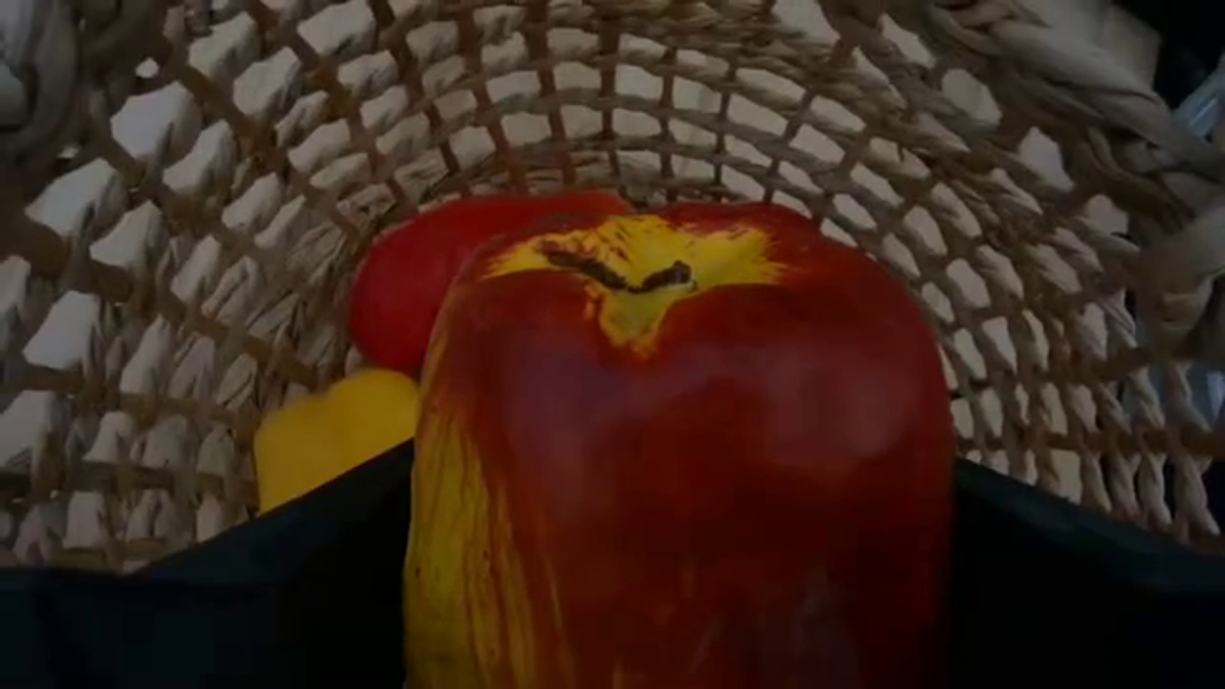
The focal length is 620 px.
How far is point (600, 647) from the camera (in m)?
0.063
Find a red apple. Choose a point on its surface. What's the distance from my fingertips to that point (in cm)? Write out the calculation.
Where the fingertips would meet: at (674, 459), depth ≈ 11.0 cm
Red apple: at (682, 450), depth ≈ 6.3 cm
Ahead = object depth - fingertip depth = 6.3 - 11.0 = -4.7 cm
Right of the fingertips ≈ -0.4 cm
Down from the fingertips ≈ -0.9 cm
Total distance = √(ahead² + right² + down²) = √((-4.7)² + (-0.4)² + (-0.9)²) = 4.8 cm
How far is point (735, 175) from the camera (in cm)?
27.1
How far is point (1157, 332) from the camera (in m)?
0.137
